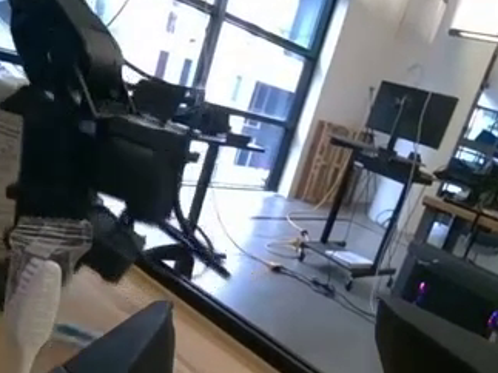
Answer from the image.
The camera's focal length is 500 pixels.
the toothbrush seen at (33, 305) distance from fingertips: 27.4cm
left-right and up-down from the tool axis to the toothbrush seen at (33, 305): left by 14.9cm; down by 11.1cm
